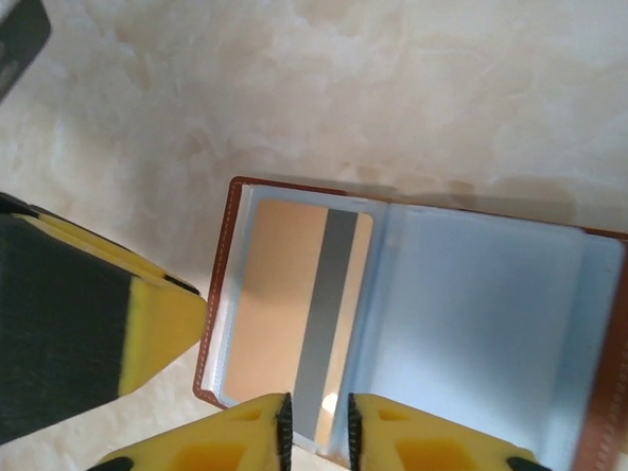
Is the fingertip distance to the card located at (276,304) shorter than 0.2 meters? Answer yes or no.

Yes.

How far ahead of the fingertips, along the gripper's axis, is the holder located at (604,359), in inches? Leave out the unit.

0.9

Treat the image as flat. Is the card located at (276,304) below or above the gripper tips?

Above.

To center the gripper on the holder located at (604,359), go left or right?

right

